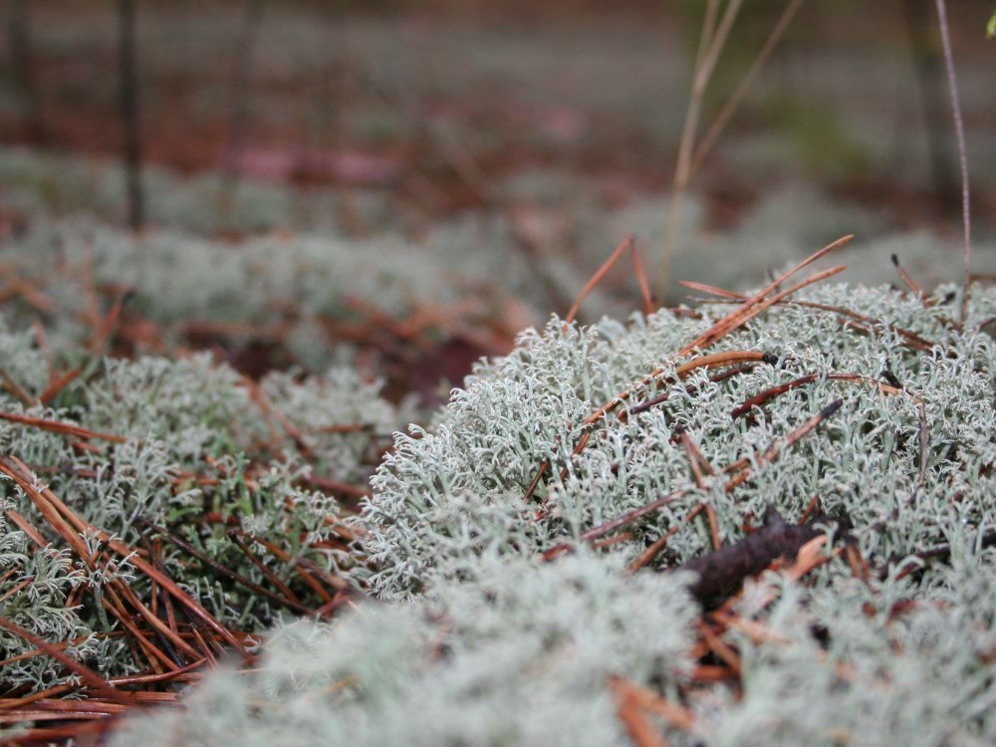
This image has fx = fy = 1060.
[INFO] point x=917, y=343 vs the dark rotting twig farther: Point x=917, y=343.
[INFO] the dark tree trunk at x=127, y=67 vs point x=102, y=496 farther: The dark tree trunk at x=127, y=67.
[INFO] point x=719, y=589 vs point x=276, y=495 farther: Point x=276, y=495.
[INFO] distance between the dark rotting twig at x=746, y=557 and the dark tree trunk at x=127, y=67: 53 centimetres.
